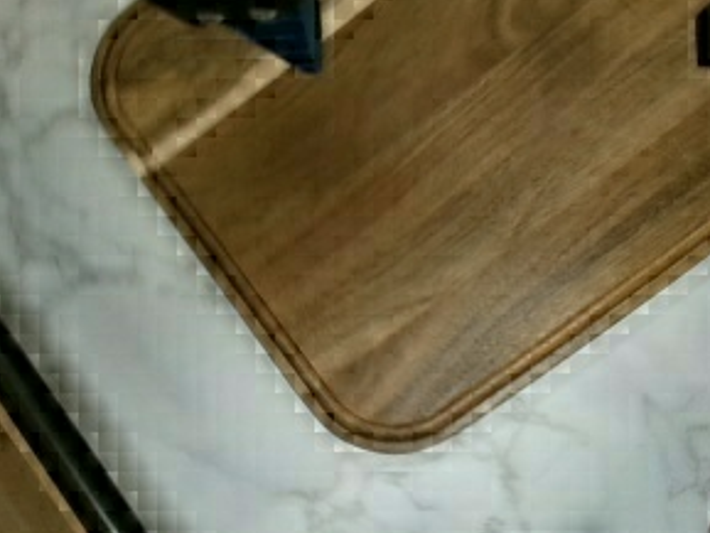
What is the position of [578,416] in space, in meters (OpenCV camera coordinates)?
(0.123, 0.082, 0.416)

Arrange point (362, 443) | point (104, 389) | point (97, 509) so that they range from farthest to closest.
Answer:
point (104, 389) > point (362, 443) > point (97, 509)

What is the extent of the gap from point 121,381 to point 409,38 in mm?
257

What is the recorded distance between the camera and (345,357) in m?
0.415

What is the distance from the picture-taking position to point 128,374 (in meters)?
0.440

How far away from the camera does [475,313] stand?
411 mm

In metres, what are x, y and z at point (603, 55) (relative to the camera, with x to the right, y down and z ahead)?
(0.137, -0.116, 0.419)

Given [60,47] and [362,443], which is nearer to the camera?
[362,443]

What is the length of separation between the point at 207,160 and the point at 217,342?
105 mm

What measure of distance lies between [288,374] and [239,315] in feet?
0.158

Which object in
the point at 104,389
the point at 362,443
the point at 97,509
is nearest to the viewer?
the point at 97,509

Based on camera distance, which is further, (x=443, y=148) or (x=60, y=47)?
(x=60, y=47)

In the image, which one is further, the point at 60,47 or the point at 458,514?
the point at 60,47

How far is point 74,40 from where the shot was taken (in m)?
0.461

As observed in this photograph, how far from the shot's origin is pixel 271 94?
43.4 cm

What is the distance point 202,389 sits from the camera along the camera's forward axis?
43.5 centimetres

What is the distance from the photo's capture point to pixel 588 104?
1.369 ft

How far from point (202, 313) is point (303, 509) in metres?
0.125

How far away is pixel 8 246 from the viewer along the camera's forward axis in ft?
1.487

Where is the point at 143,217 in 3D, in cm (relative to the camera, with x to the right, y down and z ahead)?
(-12.4, -2.9, 44.7)

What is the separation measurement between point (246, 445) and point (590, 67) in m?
0.285

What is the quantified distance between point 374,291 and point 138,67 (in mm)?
191

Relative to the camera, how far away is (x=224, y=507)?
42.8 centimetres
